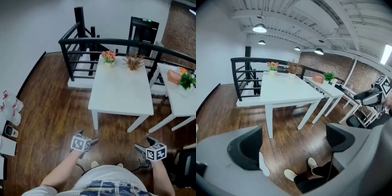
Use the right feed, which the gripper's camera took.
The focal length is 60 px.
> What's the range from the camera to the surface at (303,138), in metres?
approximately 0.921 metres
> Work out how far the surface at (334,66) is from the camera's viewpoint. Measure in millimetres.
approximately 3640 millimetres
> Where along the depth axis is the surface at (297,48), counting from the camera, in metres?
approximately 4.321 metres
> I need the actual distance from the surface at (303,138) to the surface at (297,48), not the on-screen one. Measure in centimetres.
approximately 633.4 centimetres
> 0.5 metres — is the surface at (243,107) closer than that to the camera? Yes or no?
no
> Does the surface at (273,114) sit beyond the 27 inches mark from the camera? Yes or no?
yes
